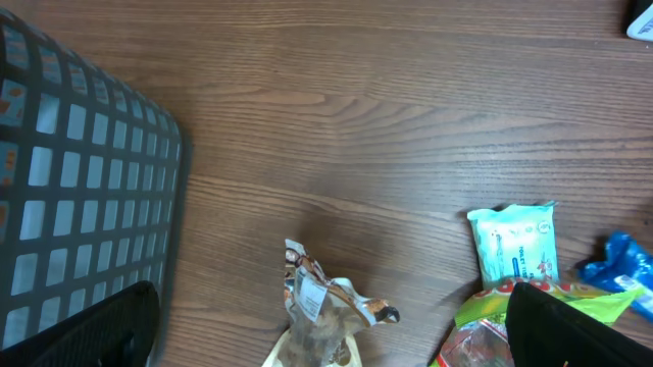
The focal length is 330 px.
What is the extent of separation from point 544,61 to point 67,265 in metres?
0.490

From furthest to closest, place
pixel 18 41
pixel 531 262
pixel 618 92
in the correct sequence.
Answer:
pixel 618 92 → pixel 531 262 → pixel 18 41

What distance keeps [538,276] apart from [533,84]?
0.676 feet

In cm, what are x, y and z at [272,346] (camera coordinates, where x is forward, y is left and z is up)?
(39.9, 6.7, -19.6)

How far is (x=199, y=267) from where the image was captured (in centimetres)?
42.1

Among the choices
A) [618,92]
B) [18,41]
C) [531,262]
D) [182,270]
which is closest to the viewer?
[18,41]

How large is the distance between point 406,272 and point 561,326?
1.040ft

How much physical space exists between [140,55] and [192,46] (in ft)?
0.260

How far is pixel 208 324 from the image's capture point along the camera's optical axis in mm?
414

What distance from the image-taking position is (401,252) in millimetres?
377

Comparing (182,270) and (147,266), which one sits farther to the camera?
(182,270)

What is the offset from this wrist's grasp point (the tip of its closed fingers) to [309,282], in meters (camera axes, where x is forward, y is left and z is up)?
(0.187, 0.015, -0.050)

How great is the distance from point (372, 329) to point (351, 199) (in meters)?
0.151

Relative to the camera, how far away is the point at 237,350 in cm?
40.6

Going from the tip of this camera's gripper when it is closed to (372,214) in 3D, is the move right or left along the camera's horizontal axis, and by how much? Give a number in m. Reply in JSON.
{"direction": "right", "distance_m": 0.053}

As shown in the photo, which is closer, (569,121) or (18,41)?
(18,41)

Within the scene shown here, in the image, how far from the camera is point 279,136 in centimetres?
41.0

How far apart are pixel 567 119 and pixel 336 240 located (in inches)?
11.24

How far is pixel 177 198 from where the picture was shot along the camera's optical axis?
1.325ft

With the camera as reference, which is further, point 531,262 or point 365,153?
point 365,153

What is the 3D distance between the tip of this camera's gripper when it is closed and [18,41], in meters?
0.242

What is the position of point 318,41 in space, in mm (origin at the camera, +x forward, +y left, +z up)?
(408, 12, 177)

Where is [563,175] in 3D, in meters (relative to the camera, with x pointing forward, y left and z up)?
(0.351, -0.252, 0.009)

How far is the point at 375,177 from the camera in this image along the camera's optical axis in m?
0.386

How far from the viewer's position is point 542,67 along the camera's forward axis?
361 mm

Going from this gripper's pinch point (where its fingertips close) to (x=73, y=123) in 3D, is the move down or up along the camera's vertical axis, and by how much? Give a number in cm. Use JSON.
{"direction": "up", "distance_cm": 7.7}

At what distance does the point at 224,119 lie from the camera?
424mm
